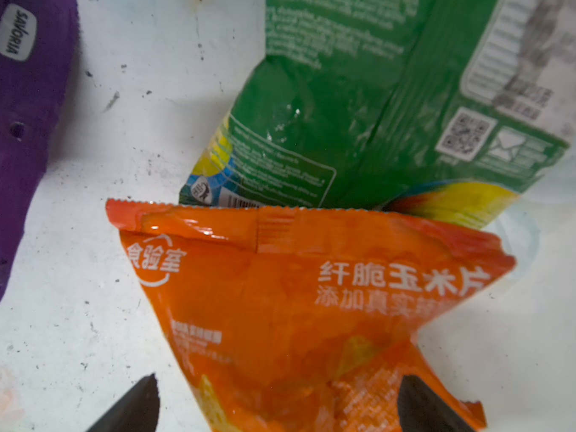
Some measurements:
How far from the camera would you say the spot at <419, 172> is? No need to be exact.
92 mm from the camera.
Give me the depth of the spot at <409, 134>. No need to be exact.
That's 85 mm.
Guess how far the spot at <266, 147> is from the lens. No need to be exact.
Close to 94 mm.
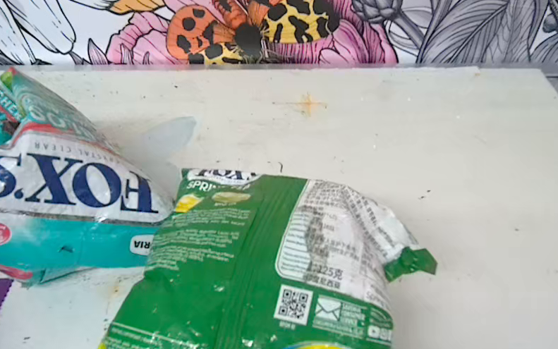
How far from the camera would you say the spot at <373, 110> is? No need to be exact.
363 mm from the camera.
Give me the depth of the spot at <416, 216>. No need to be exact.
That's 278 mm.
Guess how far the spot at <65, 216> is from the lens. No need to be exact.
Close to 213 mm.
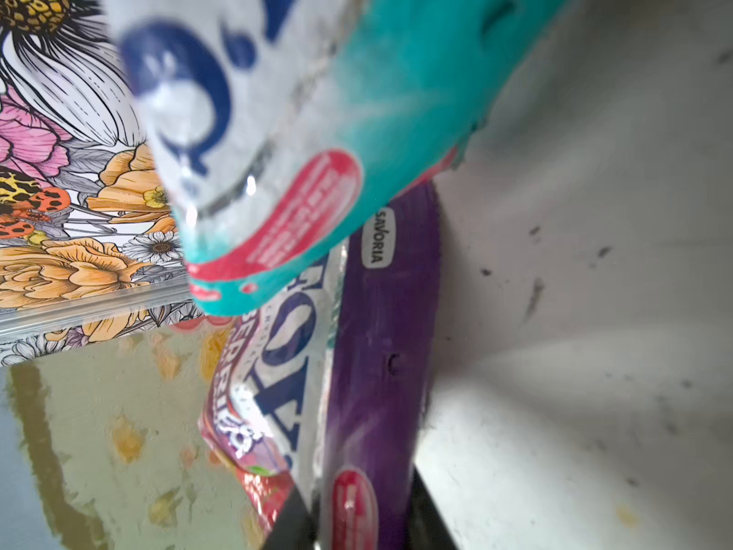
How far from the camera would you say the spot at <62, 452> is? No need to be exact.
144 mm from the camera.
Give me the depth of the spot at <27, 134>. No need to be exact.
That's 298 mm.
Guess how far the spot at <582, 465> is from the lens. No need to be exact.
Close to 76 mm.
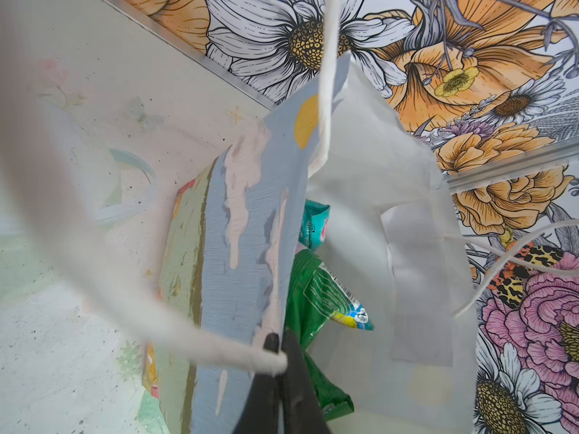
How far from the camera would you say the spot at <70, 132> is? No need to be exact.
257 mm from the camera.
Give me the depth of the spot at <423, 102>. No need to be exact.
That's 484 mm.
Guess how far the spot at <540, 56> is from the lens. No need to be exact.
Close to 392 mm.
